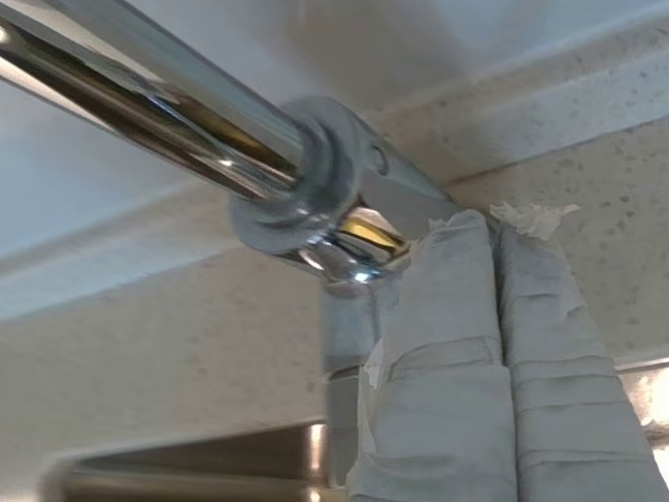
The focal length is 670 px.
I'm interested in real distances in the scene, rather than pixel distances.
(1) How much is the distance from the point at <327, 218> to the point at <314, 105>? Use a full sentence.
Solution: In the real scene, the point at <327, 218> and the point at <314, 105> are separated by 3.4 cm, point to point.
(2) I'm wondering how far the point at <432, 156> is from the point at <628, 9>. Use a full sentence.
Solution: The segment joining the point at <628, 9> and the point at <432, 156> has a length of 9.0 cm.
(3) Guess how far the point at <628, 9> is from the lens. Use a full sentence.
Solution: The z-distance from the camera to the point at <628, 9> is 21.3 cm.
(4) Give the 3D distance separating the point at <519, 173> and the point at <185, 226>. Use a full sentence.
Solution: Measured in 3D, the distance from the point at <519, 173> to the point at <185, 226> is 15.8 cm.
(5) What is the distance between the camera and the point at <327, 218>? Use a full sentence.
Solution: By my estimate, the point at <327, 218> is 17.9 cm from the camera.
